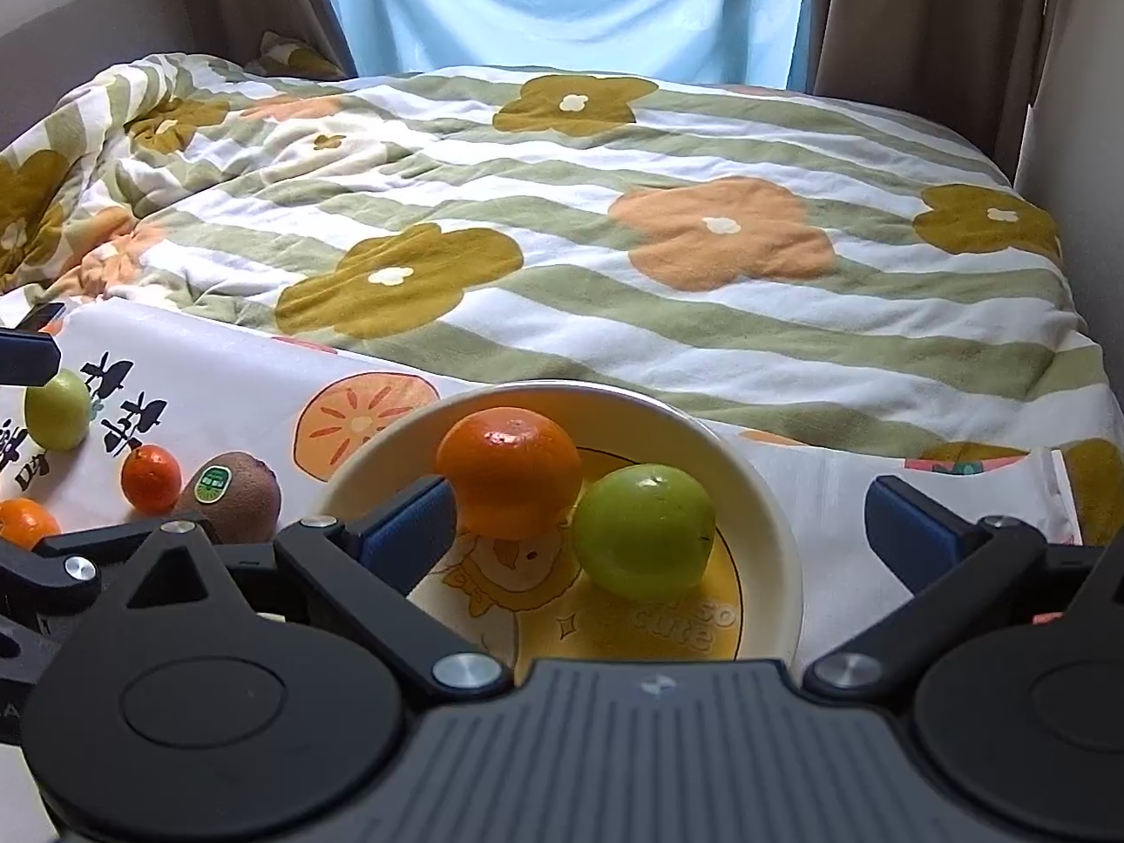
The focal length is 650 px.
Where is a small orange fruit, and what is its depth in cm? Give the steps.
Pixel: (513, 467)
Edge pixels: (484, 411), (540, 535)
Apparent size = sqrt((540 - 484)^2 + (535 - 411)^2) = 136 px
Real size ≈ 5.5 cm
Distance = focal length * real size / apparent size = 650 * 5.5 / 136 = 26.3 cm
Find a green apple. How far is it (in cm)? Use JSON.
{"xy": [644, 522], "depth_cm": 23.2}
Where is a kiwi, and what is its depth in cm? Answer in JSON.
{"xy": [233, 491], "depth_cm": 24.1}
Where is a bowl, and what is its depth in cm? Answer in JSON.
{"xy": [523, 601], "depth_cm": 24.5}
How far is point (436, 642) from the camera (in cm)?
6.2
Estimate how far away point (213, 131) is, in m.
1.027
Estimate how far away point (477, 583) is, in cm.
25.1
